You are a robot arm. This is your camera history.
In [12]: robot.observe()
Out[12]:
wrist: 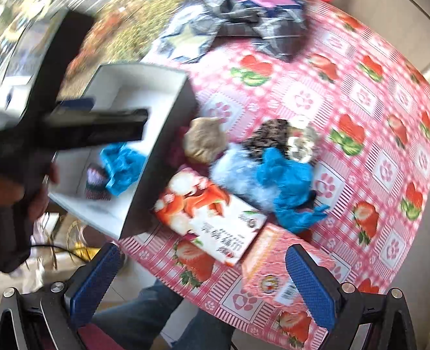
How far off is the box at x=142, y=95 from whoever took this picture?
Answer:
15.5 in
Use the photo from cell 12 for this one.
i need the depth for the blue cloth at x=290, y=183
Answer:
10.3 in
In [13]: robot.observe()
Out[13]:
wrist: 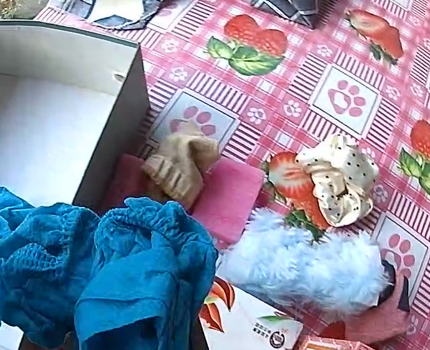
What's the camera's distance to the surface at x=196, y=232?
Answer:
4.5 in
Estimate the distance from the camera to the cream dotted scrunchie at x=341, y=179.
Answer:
13.7 in
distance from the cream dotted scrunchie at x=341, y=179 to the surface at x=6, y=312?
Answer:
12.4 in
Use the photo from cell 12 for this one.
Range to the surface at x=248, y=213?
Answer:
10.9 in
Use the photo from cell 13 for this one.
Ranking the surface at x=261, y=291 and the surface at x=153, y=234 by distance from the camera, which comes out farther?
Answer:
the surface at x=261, y=291
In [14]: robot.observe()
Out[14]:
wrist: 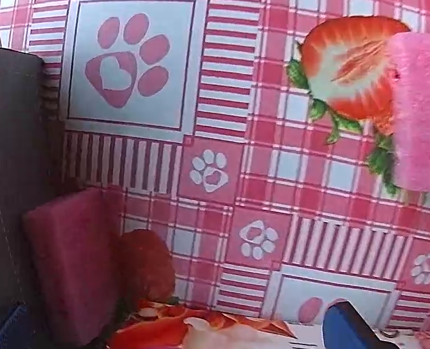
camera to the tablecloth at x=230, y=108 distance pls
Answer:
6.6 in
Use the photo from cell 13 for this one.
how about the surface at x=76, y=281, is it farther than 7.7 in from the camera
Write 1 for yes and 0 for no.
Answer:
0
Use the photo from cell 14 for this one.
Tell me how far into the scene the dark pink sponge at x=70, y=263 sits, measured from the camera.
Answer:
5.9 in
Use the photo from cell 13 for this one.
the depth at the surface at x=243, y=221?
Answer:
12.9 in
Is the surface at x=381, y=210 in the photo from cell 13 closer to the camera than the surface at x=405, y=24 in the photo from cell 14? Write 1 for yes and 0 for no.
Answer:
0
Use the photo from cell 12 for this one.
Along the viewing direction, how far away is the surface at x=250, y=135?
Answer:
14.1 in
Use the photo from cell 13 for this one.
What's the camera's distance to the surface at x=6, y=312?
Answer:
3.5 in
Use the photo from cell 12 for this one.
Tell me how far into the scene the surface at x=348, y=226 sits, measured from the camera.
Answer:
12.2 in
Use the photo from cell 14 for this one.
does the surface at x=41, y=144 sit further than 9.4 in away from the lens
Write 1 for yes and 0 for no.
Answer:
0
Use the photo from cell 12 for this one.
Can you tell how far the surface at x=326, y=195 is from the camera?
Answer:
12.8 in
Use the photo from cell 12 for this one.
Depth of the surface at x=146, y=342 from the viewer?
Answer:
12.5 in
